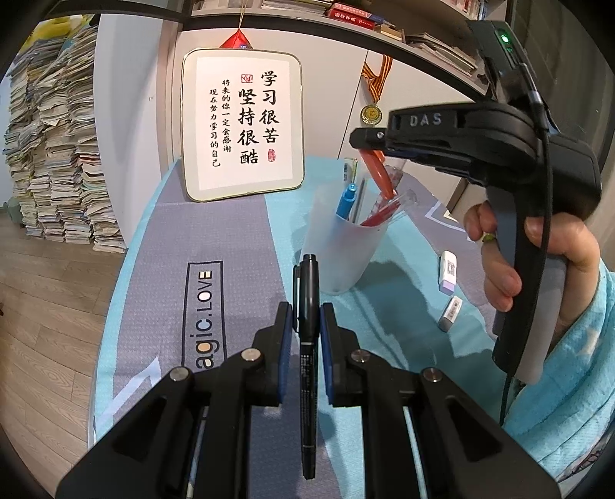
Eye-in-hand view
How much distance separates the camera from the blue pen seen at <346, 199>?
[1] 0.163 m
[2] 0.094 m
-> [1]
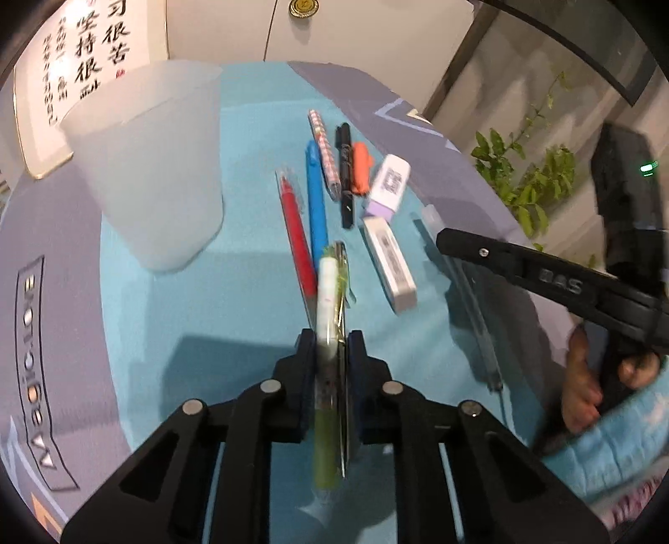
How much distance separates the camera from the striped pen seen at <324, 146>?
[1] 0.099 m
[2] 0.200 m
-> [2]
